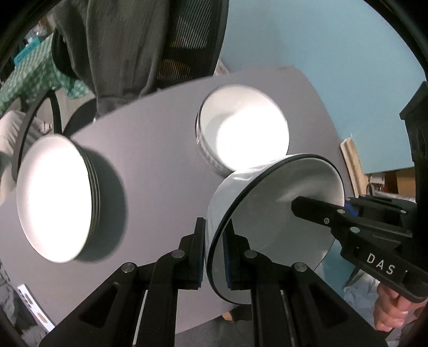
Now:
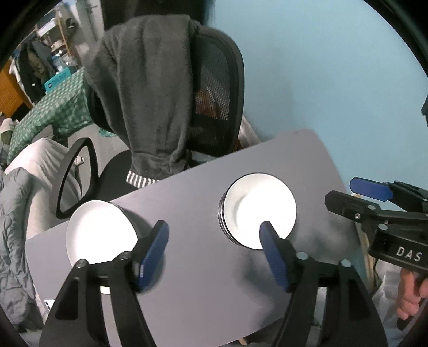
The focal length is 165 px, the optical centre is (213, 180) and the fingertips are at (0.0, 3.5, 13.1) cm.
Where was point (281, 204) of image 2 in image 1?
[270, 126]
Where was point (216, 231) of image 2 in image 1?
[192, 161]
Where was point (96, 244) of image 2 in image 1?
[48, 199]
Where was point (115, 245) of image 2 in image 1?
[67, 195]
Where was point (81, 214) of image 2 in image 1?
[32, 159]
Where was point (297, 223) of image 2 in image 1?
[290, 146]
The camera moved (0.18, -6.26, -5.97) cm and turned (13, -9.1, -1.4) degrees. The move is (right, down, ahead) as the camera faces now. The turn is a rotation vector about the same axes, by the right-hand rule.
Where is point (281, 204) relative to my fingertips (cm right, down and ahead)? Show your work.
Same point in image 1: (270, 126)
Lens distortion: too large to triangulate
Depth: about 23.9 cm
Right of the camera: about 10.6 cm
Down from the camera: about 3.9 cm
Offset = (right, down, depth) - fingertips = (10.6, 3.9, 23.9) - (0.0, 3.5, 13.1) = (10.6, 0.4, 10.8) cm
Between the fingers? no
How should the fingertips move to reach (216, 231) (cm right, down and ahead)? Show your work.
Same point in image 1: (192, 161)
Lens distortion: small
Corrected for the turn = (192, 161) rotated by (-13, 9.1, 1.4) degrees = (218, 198)
Parallax in y = 198 - 231 = -33 px
Pixels from centre = 198 - 180 = 18 px
Depth = (focal length * move down - pixels from centre * move ahead) / parallax = (165 * (-6.26) - 18 * (-5.97)) / (-33) = (-1032.9 - (-107.46)) / (-33) = -925.44 / (-33) = 28.0 cm
Right of the camera: about 0.5 cm
Down from the camera: about 9.1 cm
Offset = (right, down, depth) - fingertips = (0.5, 9.1, 28.0) - (0.0, 3.5, 13.1) = (0.5, 5.6, 14.9) cm
Between the fingers? no
